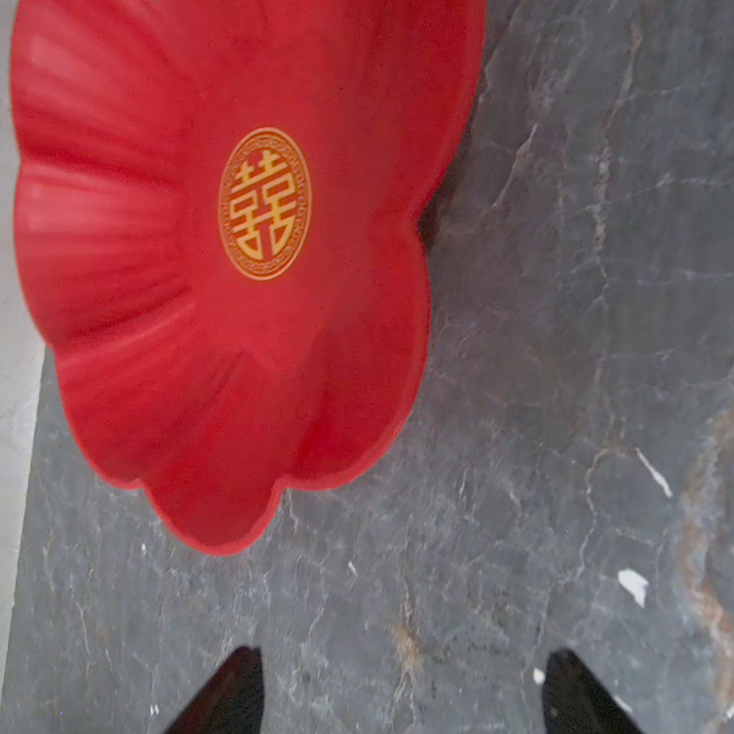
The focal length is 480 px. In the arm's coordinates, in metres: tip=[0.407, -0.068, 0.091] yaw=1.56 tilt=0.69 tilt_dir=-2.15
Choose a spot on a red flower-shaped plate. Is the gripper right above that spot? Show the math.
Red flower-shaped plate: pixel (242, 111)
Spot straight below the gripper: (538, 530)
Gap right in the picture ≈ -0.139 m
Gap up in the picture ≈ 0.157 m
Picture right, in the arm's axes = (cos(yaw), sin(yaw)) = (cos(1.56), sin(1.56)) = (0.011, 1.000)
Picture up, in the arm's axes = (-sin(yaw), cos(yaw)) = (-1.000, 0.011)
Move = gap right · picture right + gap up · picture up = -0.139 · (0.011, 1.000) + 0.157 · (-1.000, 0.011) = (-0.159, -0.137) m
Goal = tip + move = (0.407, -0.068) + (-0.159, -0.137) = (0.248, -0.205) m
Distance to move = √((-0.159)² + (-0.137)²) = 0.210 m
Lined up (within 0.02 m)? 0.210 ≥ 0.02, so no
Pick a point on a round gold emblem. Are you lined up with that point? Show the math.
Round gold emblem: pixel (265, 179)
Spot straight below the gripper: (538, 530)
Gap right in the picture ≈ -0.125 m
Gap up in the picture ≈ 0.127 m
Picture right, in the arm's axes = (cos(yaw), sin(yaw)) = (cos(1.56), sin(1.56)) = (0.011, 1.000)
Picture up, in the arm's axes = (-sin(yaw), cos(yaw)) = (-1.000, 0.011)
Move = gap right · picture right + gap up · picture up = -0.125 · (0.011, 1.000) + 0.127 · (-1.000, 0.011) = (-0.128, -0.124) m
Goal = tip + move = (0.407, -0.068) + (-0.128, -0.124) = (0.279, -0.192) m
Distance to move = √((-0.128)² + (-0.124)²) = 0.178 m
Lined up (within 0.02 m)? 0.178 ≥ 0.02, so no
